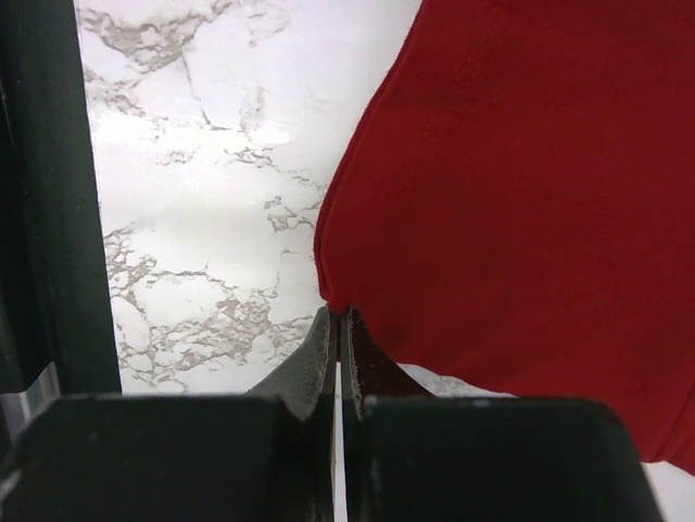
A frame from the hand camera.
Range to the surface at (x=323, y=98)? Answer in a sentence.
From the lens, the surface at (x=323, y=98) is about 5.1 inches away.
What's the depth to the surface at (x=164, y=266)? Answer in a sentence.
The range from the camera to the surface at (x=164, y=266) is 5.9 inches.
Has the surface at (x=20, y=228) got more than 4 inches of space between it and the camera? (yes/no)
yes
The surface at (x=226, y=202) — depth? Answer in a sentence.
Looking through the camera, the surface at (x=226, y=202) is about 5.6 inches away.
Give me the depth of the surface at (x=544, y=220). Answer in a sentence.
Measured from the camera, the surface at (x=544, y=220) is 5.7 inches away.
Distance of the surface at (x=262, y=159) from the lens? Answer in a sentence.
The camera's distance to the surface at (x=262, y=159) comes out to 5.3 inches.
Distance from the surface at (x=262, y=159) to the surface at (x=164, y=266)? Answer in a sentence.
The segment joining the surface at (x=164, y=266) and the surface at (x=262, y=159) has a length of 2.1 inches.
